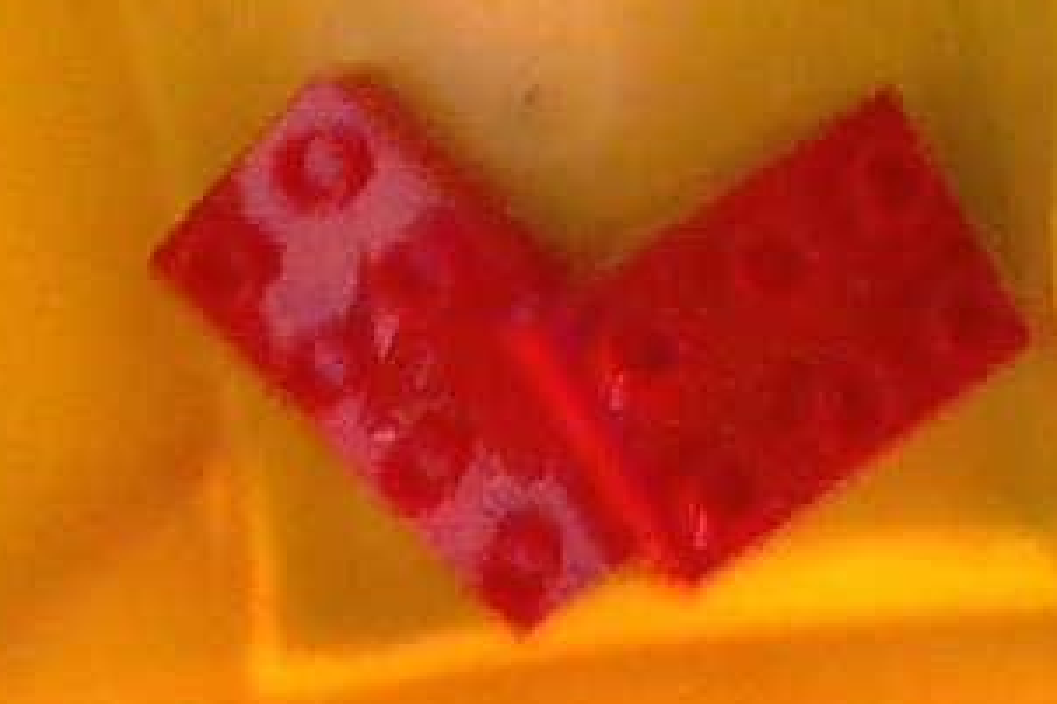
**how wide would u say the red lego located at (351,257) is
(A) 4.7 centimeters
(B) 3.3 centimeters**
B

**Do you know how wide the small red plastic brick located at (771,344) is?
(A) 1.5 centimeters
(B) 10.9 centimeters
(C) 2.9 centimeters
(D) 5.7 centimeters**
C

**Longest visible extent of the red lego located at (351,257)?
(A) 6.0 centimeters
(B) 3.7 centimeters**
A

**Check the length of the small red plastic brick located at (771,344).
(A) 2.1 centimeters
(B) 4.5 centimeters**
B

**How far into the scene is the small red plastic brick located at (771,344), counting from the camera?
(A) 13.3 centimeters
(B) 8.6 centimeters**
A

